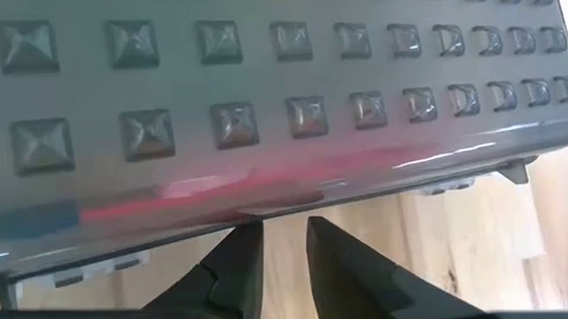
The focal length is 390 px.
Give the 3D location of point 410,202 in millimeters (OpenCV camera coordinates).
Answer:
(57, 20, 183)

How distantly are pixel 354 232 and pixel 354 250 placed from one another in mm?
84

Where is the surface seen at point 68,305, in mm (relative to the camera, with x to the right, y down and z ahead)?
(-66, 45, 112)

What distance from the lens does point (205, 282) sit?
0.216 ft

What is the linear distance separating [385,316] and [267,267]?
0.09 m

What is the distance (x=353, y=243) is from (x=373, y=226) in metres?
0.09

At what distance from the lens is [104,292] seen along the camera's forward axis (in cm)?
11.6

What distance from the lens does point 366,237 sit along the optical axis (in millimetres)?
168

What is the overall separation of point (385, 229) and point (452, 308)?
114mm

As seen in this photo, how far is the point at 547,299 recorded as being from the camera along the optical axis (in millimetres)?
216

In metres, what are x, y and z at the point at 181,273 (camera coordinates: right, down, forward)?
(-0.034, 0.038, 0.125)

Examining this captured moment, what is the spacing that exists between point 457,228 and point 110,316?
18.9cm

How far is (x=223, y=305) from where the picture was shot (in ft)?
0.19

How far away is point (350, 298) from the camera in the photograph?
0.07 meters

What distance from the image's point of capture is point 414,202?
184 millimetres

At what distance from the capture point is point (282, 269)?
0.482ft

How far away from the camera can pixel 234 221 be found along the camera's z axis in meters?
0.10
